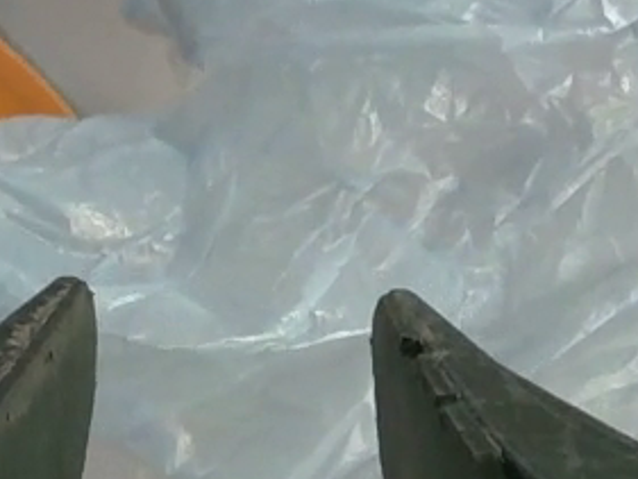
Question: depth from camera for pixel [414, 323]
Answer: roughly 0.120 m

Question: How far is pixel [407, 466] from me, looking through this camera?
Answer: roughly 0.113 m

Question: Find the real distance, not the image one, between pixel [414, 323] and pixel [407, 466].
Answer: roughly 0.017 m

